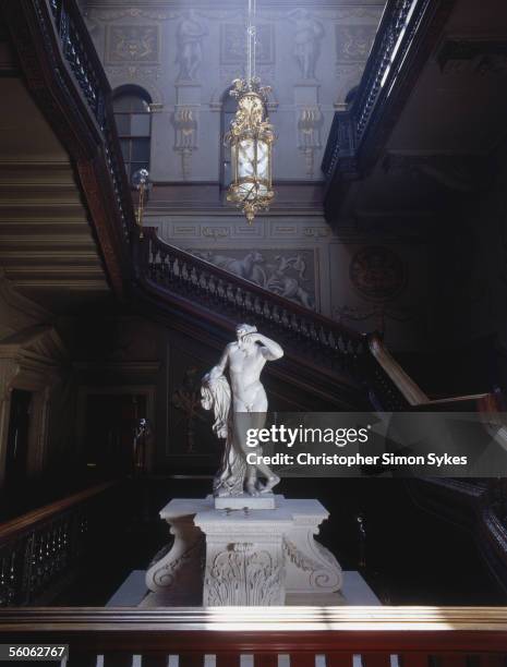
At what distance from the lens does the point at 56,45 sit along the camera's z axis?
12.4ft

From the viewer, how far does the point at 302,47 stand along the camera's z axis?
10.8m

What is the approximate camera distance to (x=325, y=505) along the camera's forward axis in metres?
7.30

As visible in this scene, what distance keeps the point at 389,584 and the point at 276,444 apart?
2.54 meters

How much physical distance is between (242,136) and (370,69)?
3111mm

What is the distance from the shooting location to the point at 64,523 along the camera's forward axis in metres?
5.36

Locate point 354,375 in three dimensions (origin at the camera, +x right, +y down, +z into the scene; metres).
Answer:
(1.49, 0.62, 7.19)

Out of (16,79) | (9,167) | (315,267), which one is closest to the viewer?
(16,79)

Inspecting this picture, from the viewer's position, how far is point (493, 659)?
55.4 inches

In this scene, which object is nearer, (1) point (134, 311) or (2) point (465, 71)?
(2) point (465, 71)

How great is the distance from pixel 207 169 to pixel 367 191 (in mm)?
3570

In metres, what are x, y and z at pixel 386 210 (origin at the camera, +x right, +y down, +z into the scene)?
(2.60, -2.40, 9.56)

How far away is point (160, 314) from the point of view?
7.99 meters

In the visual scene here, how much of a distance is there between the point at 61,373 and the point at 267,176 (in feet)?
16.9

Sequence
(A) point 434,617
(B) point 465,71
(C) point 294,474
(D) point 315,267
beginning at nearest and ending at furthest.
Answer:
(A) point 434,617 < (B) point 465,71 < (C) point 294,474 < (D) point 315,267

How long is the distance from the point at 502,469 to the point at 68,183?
4.56 m

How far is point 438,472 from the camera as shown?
15.9 ft

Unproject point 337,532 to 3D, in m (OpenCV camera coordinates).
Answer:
(1.15, 2.72, 6.68)

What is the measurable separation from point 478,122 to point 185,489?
696 cm

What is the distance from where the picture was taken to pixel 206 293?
786cm

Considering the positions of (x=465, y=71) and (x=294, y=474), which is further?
(x=294, y=474)

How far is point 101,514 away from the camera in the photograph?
6.45m

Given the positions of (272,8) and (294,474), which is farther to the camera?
(272,8)
